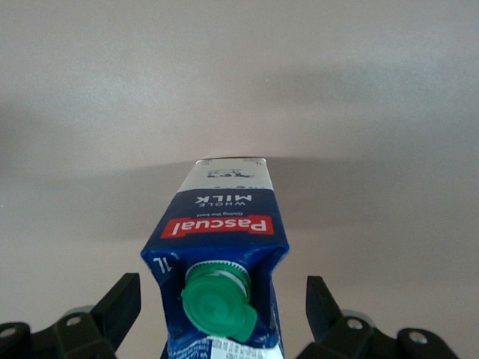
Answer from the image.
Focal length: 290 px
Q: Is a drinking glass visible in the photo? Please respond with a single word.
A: No
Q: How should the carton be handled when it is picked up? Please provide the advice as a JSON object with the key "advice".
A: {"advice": "Grip the carton gently by its sides, without squeezing it hard, and keep it upright to avoid spills."}
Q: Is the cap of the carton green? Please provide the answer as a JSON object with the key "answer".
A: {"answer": "yes"}
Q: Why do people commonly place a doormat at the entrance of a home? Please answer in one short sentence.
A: A doormat allows people to wipe dirt and moisture from their shoes before entering.
Q: my fingertips and the milk @ (224, 224): how far apart? Tell me briefly.
A: The gap is 4.3 centimeters.
